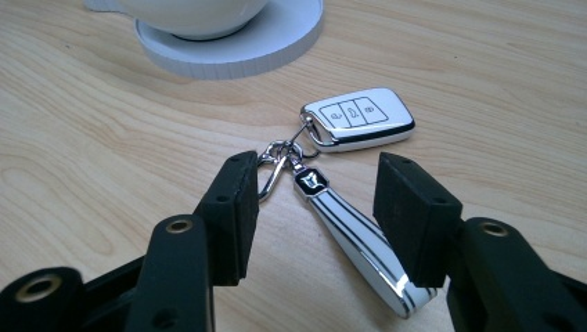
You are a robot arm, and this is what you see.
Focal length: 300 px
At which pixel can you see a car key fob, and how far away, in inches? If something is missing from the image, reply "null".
column 360, row 118, 7.3 in

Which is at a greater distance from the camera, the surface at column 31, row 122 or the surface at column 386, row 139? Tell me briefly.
The surface at column 31, row 122 lies farther out.

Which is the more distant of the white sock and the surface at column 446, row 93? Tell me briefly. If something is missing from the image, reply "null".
null

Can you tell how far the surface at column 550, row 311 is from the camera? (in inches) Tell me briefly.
It's 1.9 in away.

